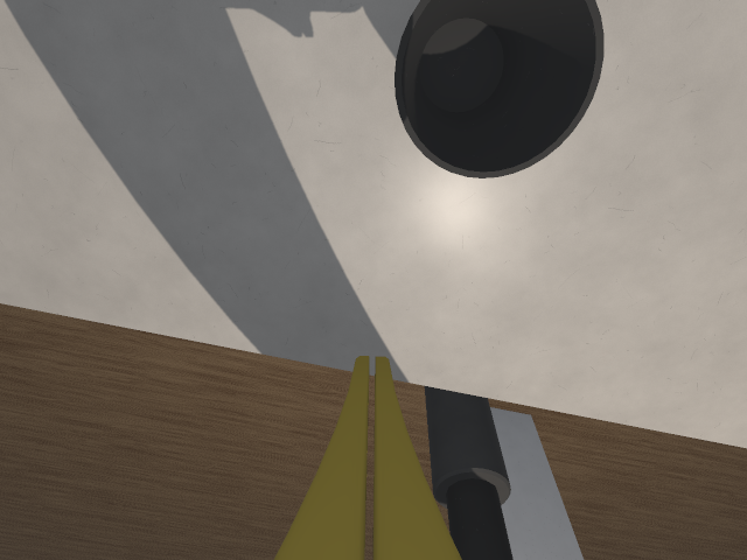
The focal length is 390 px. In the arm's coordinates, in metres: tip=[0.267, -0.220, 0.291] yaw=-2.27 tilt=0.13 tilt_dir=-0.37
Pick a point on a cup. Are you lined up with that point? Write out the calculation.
Cup: at (496, 79)
Where the gripper would land: (387, 178)
Gap right in the picture ≈ 0.068 m
Gap up in the picture ≈ 0.068 m
Picture right, in the arm's axes = (cos(yaw), sin(yaw)) = (cos(-2.27), sin(-2.27)) = (-0.644, -0.765)
Picture up, in the arm's axes = (-sin(yaw), cos(yaw)) = (0.765, -0.644)
Move = gap right × picture right + gap up × picture up = 0.068 × (-0.644, -0.765) + 0.068 × (0.765, -0.644) = (0.008, -0.096) m
Goal = tip + move = (0.267, -0.220) + (0.008, -0.096) = (0.275, -0.316) m
Distance to move = √(0.008² + (-0.096)²) = 0.096 m
Lined up (within 0.02 m)? 0.096 ≥ 0.02, so no
